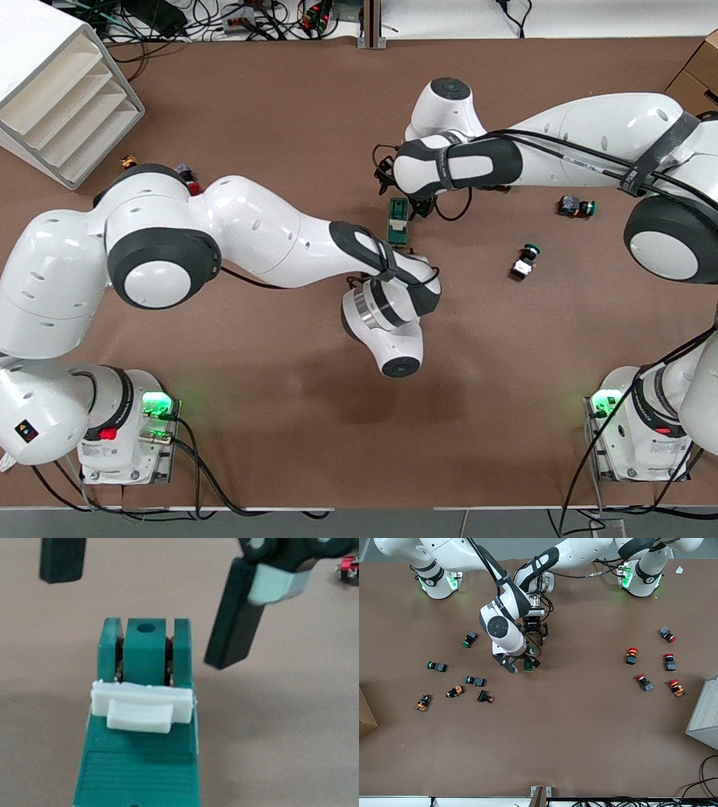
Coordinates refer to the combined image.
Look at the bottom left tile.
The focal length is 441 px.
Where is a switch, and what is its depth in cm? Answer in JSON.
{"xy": [139, 770], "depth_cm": 15.9}
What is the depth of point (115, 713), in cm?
16.0
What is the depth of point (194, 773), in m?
0.157
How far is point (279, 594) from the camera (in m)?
0.155
